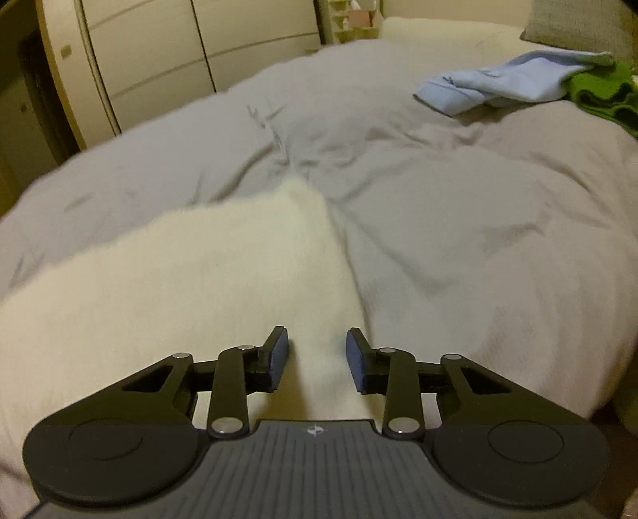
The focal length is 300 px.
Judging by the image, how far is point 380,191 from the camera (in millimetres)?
292

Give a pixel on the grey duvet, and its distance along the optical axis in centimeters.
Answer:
(458,223), 22.9 centimeters

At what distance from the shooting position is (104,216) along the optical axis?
1.352 ft

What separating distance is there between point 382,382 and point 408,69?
617 millimetres

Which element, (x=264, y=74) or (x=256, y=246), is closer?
(x=256, y=246)

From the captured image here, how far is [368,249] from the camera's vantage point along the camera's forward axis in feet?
0.762

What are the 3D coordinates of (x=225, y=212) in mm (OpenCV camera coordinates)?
(-89, -58, 270)

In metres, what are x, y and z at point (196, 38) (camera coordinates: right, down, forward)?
(-0.769, -1.473, 1.318)

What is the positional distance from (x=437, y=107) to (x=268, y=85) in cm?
50.9

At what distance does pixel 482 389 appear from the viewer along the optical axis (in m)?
0.075

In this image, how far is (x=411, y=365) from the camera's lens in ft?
0.289

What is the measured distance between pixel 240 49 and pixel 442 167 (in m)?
1.872

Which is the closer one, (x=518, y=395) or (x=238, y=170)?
(x=518, y=395)

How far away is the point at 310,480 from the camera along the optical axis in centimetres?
4.3

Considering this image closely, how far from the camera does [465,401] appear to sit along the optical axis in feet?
0.207

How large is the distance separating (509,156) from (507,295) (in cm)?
27.1

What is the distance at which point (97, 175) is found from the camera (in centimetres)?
57.7

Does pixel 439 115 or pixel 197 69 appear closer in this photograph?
pixel 439 115
